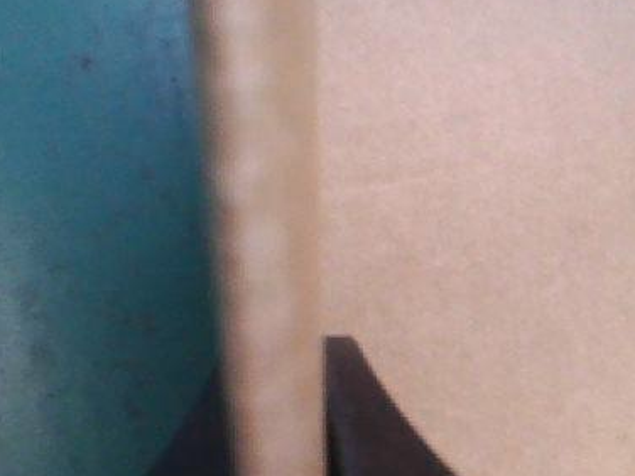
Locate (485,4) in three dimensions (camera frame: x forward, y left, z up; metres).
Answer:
(0.168, -0.034, 0.047)

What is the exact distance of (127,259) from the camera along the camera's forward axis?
178 mm

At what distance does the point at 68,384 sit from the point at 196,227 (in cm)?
4.4

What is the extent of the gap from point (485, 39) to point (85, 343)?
4.18 inches

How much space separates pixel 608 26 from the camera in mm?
170

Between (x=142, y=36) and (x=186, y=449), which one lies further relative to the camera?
(x=142, y=36)

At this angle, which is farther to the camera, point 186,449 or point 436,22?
point 436,22

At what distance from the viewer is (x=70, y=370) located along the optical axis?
0.597 ft

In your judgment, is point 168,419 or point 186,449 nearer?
point 186,449

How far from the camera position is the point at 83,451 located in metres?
0.18

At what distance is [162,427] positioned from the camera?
0.610 ft

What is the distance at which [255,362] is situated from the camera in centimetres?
10.8

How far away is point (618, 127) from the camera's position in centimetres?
17.4

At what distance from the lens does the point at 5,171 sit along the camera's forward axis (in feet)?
0.57

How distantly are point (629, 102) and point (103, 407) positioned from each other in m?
0.13

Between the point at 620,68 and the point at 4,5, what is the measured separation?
0.13m

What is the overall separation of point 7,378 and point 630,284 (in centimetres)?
13.4

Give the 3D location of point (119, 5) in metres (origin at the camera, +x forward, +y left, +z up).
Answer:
(0.169, 0.041, 0.048)

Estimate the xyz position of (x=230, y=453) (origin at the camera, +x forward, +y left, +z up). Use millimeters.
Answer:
(87, 9, -22)

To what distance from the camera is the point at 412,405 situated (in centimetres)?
18.2

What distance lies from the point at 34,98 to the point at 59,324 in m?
0.05
